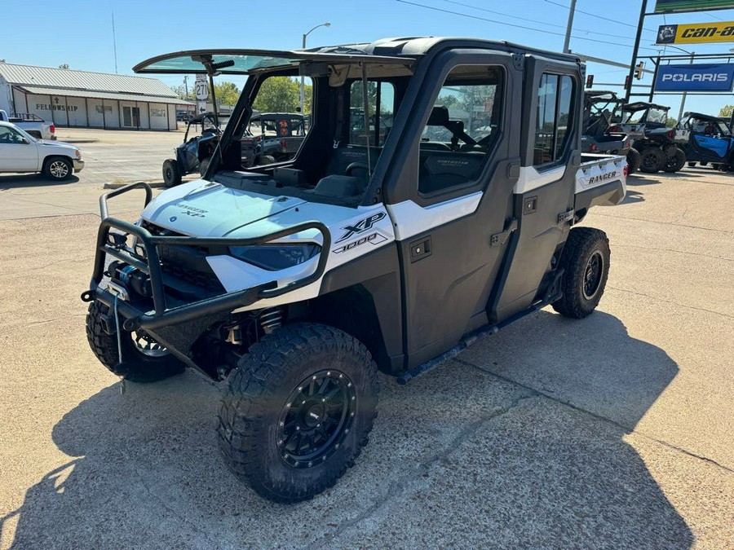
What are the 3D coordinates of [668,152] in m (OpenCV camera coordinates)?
(10.58, -4.29, 19.53)

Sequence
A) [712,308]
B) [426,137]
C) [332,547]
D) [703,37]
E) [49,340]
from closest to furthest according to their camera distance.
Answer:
1. [332,547]
2. [426,137]
3. [49,340]
4. [712,308]
5. [703,37]

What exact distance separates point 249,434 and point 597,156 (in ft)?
15.0

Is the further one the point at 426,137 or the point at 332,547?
the point at 426,137

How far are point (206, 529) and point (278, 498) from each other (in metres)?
0.36

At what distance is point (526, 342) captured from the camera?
491cm

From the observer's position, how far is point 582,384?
4.19 meters

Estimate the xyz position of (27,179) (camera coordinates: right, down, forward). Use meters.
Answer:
(-9.15, -2.57, 14.99)

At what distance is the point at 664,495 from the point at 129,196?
11.7 meters

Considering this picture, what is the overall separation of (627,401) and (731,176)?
20764 mm

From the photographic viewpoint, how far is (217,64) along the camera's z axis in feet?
11.0

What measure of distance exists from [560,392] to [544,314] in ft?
5.52

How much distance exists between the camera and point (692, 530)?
275 cm

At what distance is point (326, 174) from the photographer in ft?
14.6

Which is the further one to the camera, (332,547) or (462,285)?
(462,285)

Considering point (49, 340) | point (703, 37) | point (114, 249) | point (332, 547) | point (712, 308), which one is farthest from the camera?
point (703, 37)

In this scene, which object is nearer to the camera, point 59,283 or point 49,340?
point 49,340

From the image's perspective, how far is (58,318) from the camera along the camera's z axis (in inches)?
198

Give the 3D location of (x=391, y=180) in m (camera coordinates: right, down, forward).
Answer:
(0.13, -0.50, 2.95)

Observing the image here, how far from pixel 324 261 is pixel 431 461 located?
1408 millimetres

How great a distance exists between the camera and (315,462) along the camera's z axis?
114 inches

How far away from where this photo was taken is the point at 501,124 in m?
3.55

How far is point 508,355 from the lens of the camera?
4637 millimetres
